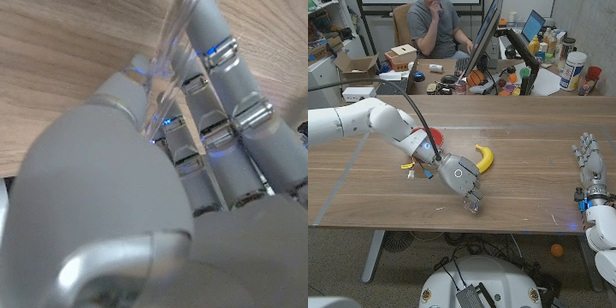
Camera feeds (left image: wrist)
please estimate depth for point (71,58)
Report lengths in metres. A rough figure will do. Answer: Point (71,58) sits about 0.16 metres away.
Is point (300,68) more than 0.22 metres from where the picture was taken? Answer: yes
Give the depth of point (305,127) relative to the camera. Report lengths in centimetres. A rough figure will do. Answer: It's about 39 centimetres away.
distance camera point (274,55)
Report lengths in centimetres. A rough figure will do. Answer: I'd say 31 centimetres.
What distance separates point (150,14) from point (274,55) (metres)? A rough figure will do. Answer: Roughly 0.20 metres.
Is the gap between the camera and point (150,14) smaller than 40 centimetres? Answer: yes
